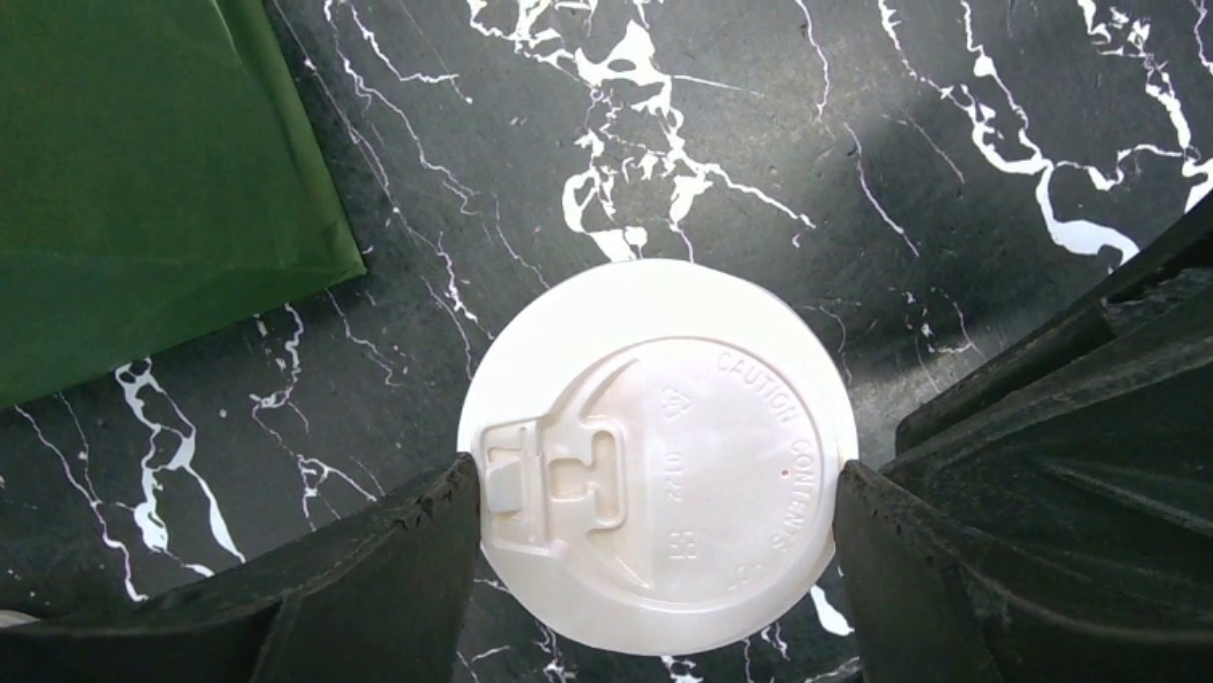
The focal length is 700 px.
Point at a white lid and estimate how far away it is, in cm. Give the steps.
Location: (659, 429)
Edges: (608, 648), (699, 266)
Size in pixels = √((699 − 608)² + (648 − 266)²) = 393 px
Actual size ≈ 8.3 cm
Distance from the camera = focal length × actual size ÷ size in pixels = 700 × 8.3 ÷ 393 = 14.8 cm
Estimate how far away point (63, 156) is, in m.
0.133
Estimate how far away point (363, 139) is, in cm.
25.1
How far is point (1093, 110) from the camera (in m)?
0.242
